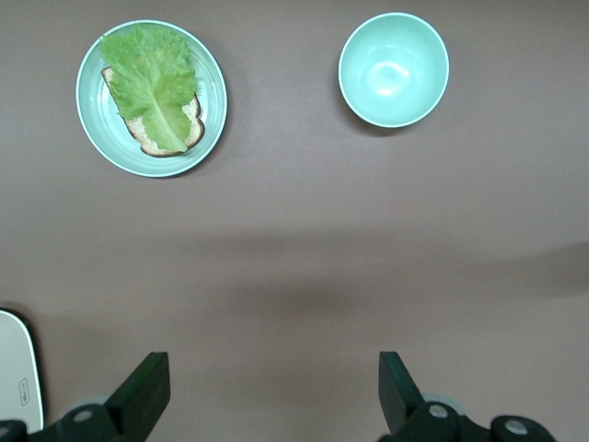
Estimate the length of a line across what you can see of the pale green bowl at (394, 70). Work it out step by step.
True size: about 13.4 cm
Edge pixels: (338, 70), (448, 70)
Apparent size = 448 - 338 = 110 px
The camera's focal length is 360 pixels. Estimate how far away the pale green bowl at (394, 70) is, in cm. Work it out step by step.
Depth = focal length * true size / apparent size = 360 * 13.4 / 110 = 43.9 cm
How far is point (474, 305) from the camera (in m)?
0.536
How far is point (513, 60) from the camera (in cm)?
48.0
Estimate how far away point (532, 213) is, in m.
0.513
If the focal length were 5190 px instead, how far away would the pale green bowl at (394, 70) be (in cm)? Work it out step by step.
Depth = focal length * true size / apparent size = 5190 * 13.4 / 110 = 632.2 cm
